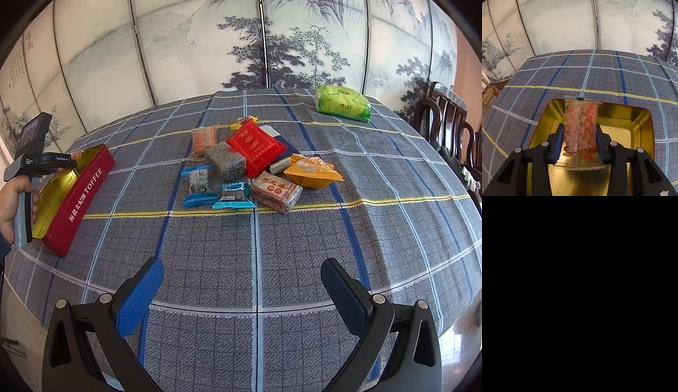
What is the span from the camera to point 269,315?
0.135m

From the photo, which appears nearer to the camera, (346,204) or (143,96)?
(346,204)

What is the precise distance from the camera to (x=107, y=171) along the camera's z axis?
0.301m

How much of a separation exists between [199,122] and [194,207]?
25.5 cm

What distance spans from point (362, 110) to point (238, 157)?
0.337m

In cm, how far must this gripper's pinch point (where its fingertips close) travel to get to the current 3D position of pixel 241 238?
5.8

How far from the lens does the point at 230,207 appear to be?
0.612ft

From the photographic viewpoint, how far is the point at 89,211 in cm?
23.9

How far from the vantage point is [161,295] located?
0.496ft

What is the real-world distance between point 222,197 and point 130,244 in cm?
12.9

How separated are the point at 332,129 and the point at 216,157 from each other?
0.229 meters

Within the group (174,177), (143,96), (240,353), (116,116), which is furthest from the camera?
(116,116)

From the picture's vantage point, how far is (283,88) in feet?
1.719

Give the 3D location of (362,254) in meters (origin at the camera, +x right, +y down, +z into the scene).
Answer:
(0.125, 0.051, 0.157)

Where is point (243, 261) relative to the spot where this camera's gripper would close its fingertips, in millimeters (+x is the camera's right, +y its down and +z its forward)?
(0, 17, 41)

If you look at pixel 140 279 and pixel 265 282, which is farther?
pixel 265 282

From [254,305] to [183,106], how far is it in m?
0.557

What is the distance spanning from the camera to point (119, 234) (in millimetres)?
203

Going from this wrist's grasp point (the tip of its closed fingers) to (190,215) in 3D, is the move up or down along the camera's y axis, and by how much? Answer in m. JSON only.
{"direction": "up", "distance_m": 0.023}

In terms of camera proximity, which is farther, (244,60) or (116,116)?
(116,116)

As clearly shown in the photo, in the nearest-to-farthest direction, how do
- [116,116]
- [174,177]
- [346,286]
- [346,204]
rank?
[346,286]
[346,204]
[174,177]
[116,116]

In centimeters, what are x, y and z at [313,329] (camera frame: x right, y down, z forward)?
(5.9, 10.5, 12.0)

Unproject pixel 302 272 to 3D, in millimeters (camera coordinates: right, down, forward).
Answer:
(56, 62, 157)

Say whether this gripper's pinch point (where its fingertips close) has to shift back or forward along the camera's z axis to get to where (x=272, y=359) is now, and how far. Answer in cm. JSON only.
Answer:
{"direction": "back", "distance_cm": 2.1}

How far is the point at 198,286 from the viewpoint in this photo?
15.7 cm

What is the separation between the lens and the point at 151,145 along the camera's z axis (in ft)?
1.137

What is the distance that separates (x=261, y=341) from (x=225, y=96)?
0.594 metres
